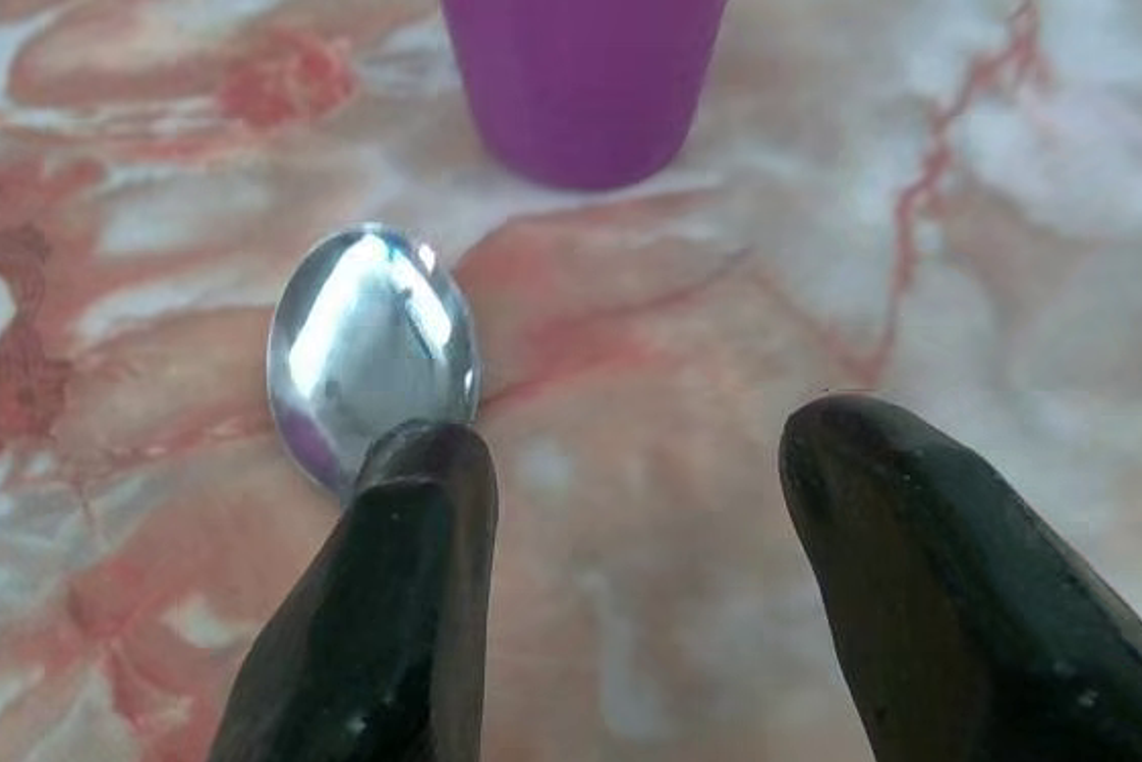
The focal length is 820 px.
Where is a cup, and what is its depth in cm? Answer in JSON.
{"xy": [581, 84], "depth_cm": 16.2}
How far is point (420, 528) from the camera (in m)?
0.069
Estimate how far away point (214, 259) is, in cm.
19.9
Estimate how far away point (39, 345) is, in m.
0.189
